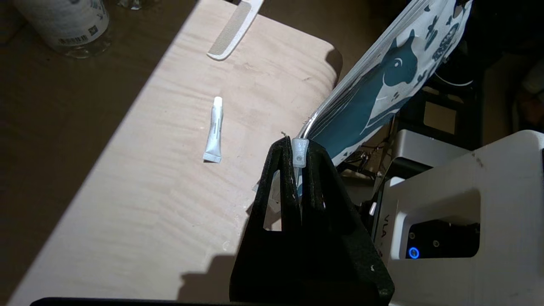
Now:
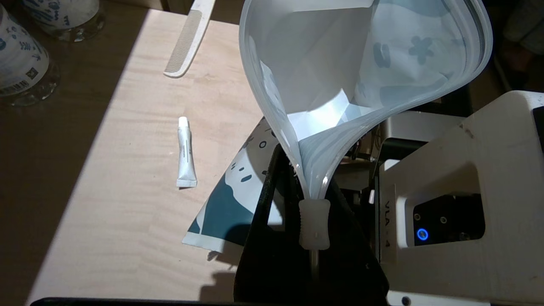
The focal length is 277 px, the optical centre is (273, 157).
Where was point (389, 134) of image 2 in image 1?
[400, 153]
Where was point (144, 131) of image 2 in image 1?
[181, 102]
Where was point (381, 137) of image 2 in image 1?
[392, 156]
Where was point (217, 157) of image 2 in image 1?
[243, 140]
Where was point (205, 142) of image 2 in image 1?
[234, 124]
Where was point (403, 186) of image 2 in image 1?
[405, 203]
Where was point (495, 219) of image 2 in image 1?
[489, 240]
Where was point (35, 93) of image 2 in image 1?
[89, 48]
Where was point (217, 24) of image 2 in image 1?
[263, 19]
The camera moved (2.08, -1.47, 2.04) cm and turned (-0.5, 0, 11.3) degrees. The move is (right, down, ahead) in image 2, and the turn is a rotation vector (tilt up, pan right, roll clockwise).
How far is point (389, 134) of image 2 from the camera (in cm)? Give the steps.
In image 1: (400, 153)
Lens distortion: small
Corrected for the turn = (400, 153) rotated by (0.5, 0, -11.3) degrees = (397, 126)
Parallax in x = 397 - 389 = 8 px, too small to triangulate
Depth ≈ 41.4 cm
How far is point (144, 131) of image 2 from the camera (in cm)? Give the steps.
In image 1: (181, 102)
Lens distortion: small
Corrected for the turn = (181, 102) rotated by (0.5, 0, -11.3) degrees = (172, 119)
Parallax in x = 172 - 144 = 28 px
Pixels from centre = 172 - 273 = -101 px
Depth = (focal length · move right - pixels from centre · move ahead) / parallax = (277 · 2.08 - (-101) · 2.04) / 28 = (576.16 - (-206.04)) / 28 = 782.2 / 28 = 27.9 cm
